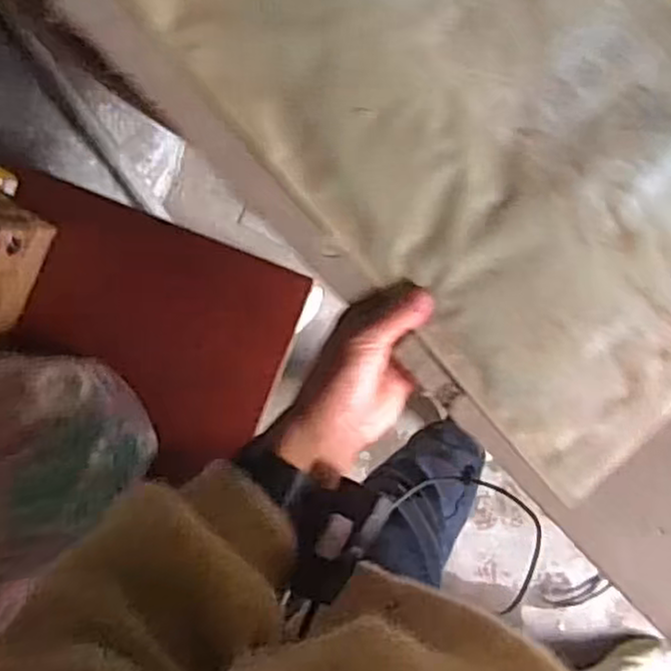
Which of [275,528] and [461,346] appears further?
[461,346]

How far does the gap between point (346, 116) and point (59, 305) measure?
0.58m

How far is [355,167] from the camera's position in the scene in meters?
0.47

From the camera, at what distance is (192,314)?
1.00m

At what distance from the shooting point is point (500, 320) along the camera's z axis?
0.46 meters

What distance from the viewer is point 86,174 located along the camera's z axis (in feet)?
3.69

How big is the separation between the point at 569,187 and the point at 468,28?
131 millimetres

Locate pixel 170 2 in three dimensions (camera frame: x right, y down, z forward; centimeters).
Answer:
(-10.9, -22.6, 47.2)

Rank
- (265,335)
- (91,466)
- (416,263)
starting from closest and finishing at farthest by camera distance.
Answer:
(416,263)
(91,466)
(265,335)

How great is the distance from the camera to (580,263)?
450 millimetres

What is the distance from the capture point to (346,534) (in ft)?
1.43

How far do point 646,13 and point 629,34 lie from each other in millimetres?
20

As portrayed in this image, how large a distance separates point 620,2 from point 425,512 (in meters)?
0.59

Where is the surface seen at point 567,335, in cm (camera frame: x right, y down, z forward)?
(15.9, -0.1, 45.8)

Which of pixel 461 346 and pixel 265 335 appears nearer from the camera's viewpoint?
pixel 461 346

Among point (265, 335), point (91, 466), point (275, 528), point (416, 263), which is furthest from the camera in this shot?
point (265, 335)

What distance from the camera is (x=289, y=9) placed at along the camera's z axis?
1.513ft

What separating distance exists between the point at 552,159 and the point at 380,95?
0.12 metres

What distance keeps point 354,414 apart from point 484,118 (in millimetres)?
218

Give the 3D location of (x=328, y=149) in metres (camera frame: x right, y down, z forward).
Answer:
(-0.003, -0.127, 0.468)

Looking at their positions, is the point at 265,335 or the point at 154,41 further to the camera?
the point at 265,335

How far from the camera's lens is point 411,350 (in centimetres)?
48.2

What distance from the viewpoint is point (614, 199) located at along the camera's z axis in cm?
44.5
